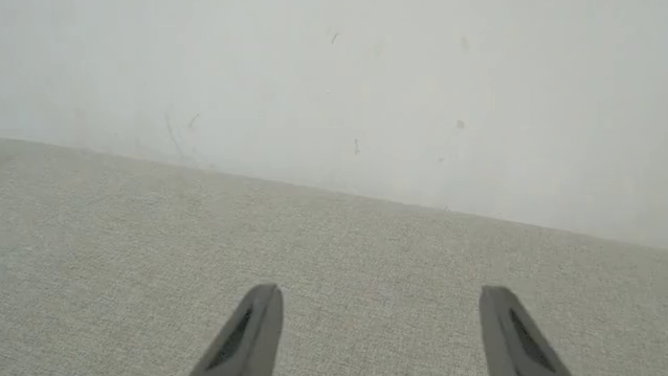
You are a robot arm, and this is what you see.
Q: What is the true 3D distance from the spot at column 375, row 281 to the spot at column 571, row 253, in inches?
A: About 6.8 in.
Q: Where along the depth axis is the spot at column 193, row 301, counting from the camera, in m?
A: It's 0.339 m away.
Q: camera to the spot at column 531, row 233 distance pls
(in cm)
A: It's roughly 43.7 cm from the lens.
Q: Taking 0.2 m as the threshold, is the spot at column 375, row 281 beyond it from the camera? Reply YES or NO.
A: YES.
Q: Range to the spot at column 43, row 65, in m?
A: The depth is 0.771 m.
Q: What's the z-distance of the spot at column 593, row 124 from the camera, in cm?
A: It's 54.5 cm away.
